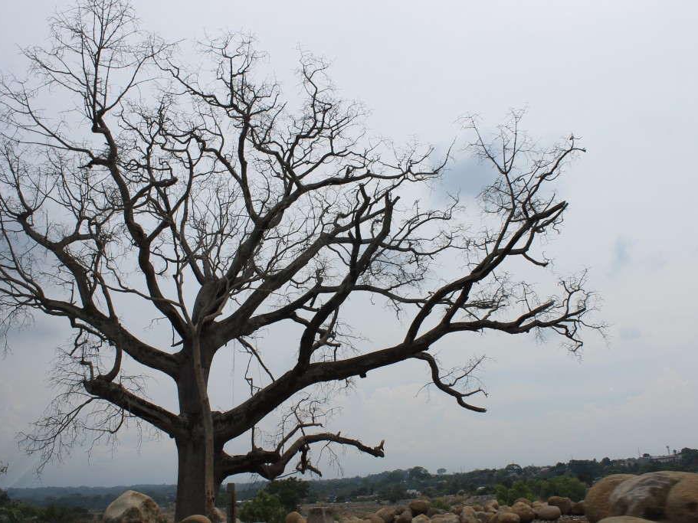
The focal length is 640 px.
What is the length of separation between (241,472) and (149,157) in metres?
7.39

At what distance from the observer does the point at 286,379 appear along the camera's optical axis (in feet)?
42.1

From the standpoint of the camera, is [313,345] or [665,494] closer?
[665,494]

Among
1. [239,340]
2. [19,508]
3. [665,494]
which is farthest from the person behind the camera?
[239,340]

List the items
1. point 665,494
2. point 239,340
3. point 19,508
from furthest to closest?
1. point 239,340
2. point 19,508
3. point 665,494

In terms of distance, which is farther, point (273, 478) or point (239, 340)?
point (239, 340)

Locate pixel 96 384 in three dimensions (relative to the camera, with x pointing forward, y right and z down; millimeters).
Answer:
(12321, -4864, 2357)

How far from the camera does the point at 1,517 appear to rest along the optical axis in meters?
11.1

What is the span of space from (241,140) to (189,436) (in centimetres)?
690

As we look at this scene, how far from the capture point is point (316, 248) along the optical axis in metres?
15.4

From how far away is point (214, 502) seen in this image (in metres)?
12.0

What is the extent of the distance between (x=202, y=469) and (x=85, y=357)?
3.25 meters

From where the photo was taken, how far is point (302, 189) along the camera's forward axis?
15445 millimetres

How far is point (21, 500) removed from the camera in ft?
31.9

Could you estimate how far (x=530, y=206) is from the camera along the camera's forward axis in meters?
12.2

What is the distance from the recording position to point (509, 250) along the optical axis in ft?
39.8

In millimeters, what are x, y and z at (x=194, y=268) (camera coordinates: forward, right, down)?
(15325, -3695, 164)

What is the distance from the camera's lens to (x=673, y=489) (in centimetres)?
803

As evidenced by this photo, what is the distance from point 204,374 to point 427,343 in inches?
190

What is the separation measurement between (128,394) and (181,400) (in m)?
1.36

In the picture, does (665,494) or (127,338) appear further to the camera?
(127,338)

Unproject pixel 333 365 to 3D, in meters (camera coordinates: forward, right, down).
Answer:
(13.41, -0.32, 2.17)

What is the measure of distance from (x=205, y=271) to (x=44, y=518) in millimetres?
6498
